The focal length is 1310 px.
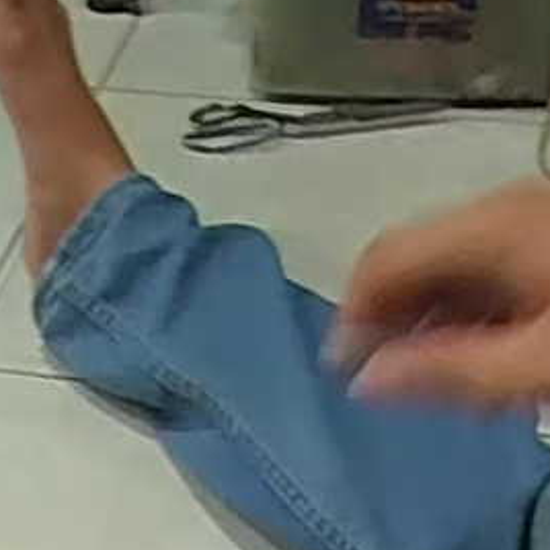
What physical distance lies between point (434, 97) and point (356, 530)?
57.1 centimetres

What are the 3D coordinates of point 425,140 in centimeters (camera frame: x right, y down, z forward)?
(12.2, -10.8, 110.1)

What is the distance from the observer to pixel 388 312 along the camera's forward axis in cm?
45.6

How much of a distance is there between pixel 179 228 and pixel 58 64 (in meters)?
0.126

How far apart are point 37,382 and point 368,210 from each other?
363mm

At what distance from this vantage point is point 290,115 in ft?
3.603

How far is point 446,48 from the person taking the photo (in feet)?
3.588

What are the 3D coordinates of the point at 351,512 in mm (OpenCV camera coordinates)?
(37, 113, 625)

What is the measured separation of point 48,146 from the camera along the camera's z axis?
2.685ft

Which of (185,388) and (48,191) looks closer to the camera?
(185,388)

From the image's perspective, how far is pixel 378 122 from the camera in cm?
110.3

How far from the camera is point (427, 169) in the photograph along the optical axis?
1079 millimetres

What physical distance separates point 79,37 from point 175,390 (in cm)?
64.0

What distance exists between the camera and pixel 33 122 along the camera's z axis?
81.1 centimetres

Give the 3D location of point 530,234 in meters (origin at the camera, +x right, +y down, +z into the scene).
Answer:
(0.080, -0.012, 0.427)

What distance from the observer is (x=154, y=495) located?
29.02 inches

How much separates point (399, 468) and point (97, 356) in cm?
23.2

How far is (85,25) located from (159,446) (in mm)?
618

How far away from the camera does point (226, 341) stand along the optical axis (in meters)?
0.714
